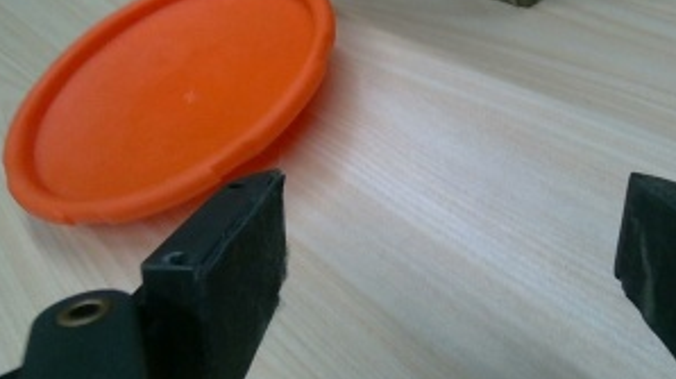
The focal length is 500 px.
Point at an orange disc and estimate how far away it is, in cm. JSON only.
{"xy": [171, 89], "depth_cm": 22.8}
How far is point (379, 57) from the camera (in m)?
0.221
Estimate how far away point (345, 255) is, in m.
0.165
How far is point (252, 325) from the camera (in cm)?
8.0
